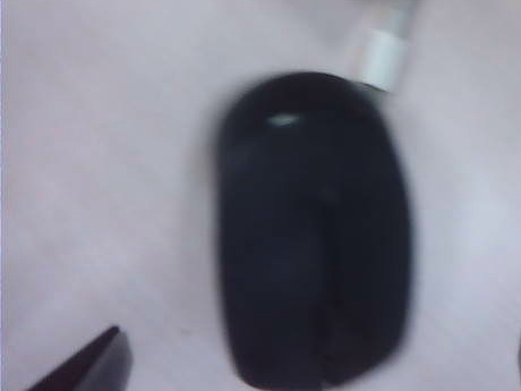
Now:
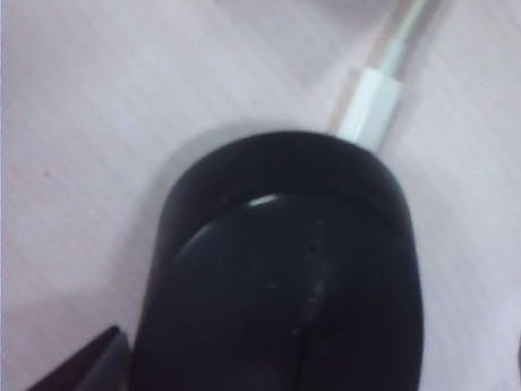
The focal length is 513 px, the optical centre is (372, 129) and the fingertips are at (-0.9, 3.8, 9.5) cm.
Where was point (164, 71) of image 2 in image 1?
[230, 39]
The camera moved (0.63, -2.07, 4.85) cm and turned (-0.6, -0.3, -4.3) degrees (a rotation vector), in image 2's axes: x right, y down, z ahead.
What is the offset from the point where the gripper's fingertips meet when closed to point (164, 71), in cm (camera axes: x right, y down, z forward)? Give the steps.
Same point in image 1: (230, 39)
Lens distortion: small
With the camera's turn undone = (230, 39) rotated by (0.6, 0.3, 4.3) degrees = (240, 23)
Disparity in x = 240 − 164 = 76 px
Pixels from centre = 240 − 372 = -132 px
Depth = (focal length × move right − pixels from centre × move ahead) / disparity = (513 × 0.63 − (-132) × 4.85) / 76 = (323.19 − (-640.2)) / 76 = 963.39 / 76 = 12.7 cm
Right of the camera = (x − centre x) × depth / focal length = (164 − 372) × 12.7 / 513 = -5.1 cm
Down from the camera = (y − centre y) × depth / focal length = (71 − 129) × 12.7 / 513 = -1.4 cm
From the fingertips = (right, down, depth) − fingertips = (-5.1, -1.4, 12.7) − (-0.9, 3.8, 9.5) = (-4.2, -5.2, 3.2) cm
Between the fingers? no
